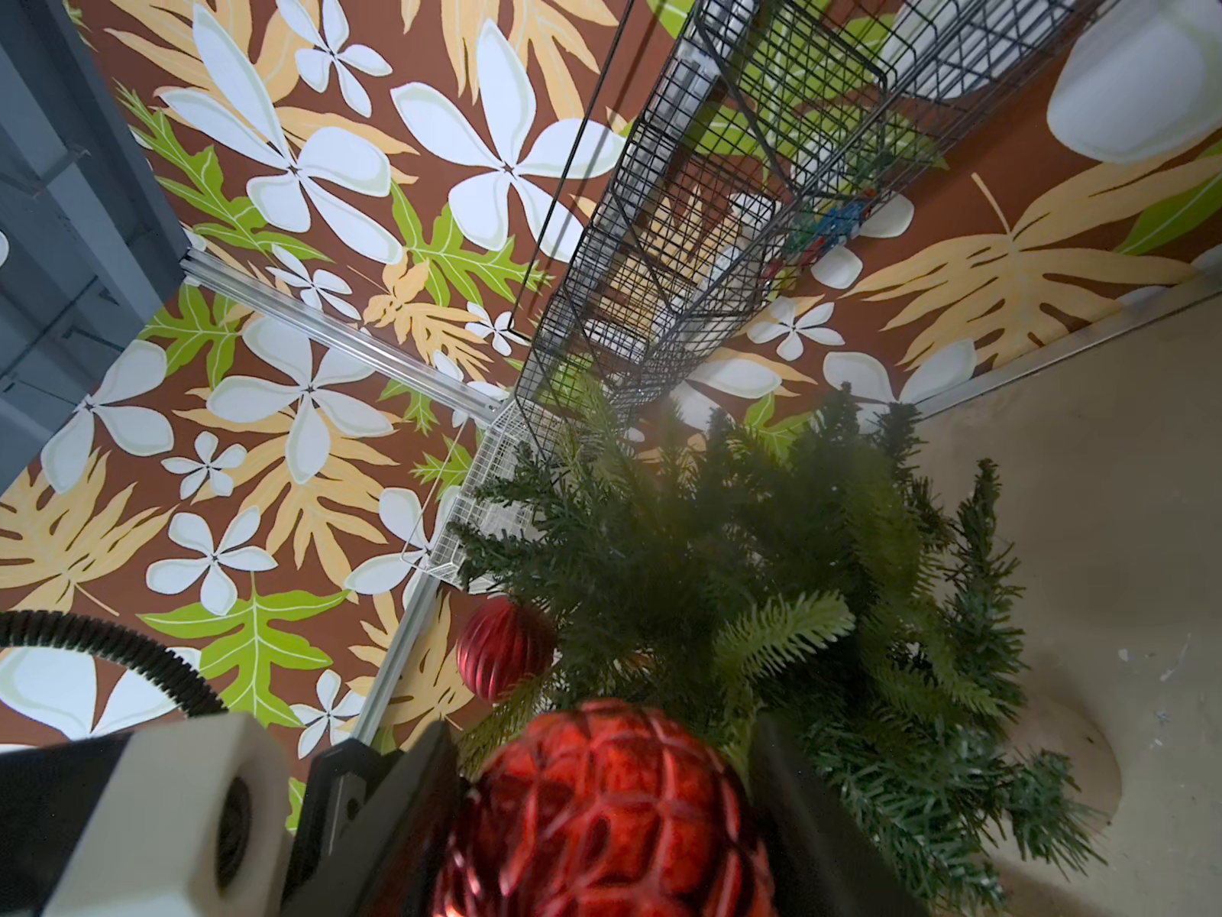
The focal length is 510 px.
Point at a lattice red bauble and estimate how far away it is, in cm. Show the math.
Position in the image: (606, 816)
Edge pixels: (460, 808), (748, 808)
Apparent span = 748 - 460 = 288 px
Physical span ≈ 4.3 cm
Distance = focal length * physical span / apparent span = 510 * 4.3 / 288 = 7.6 cm
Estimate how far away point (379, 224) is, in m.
0.620
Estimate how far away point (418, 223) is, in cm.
60.1
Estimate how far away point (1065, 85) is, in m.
0.324
